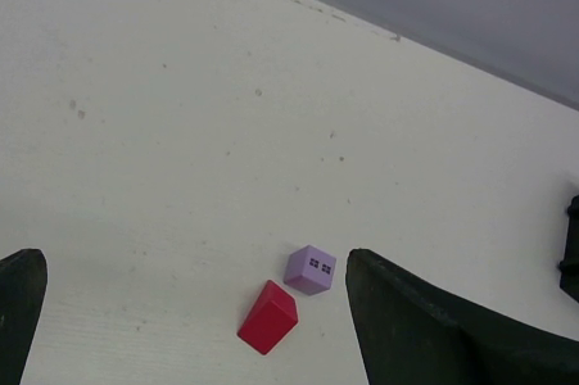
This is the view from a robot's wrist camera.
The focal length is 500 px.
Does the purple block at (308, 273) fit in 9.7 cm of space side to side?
yes
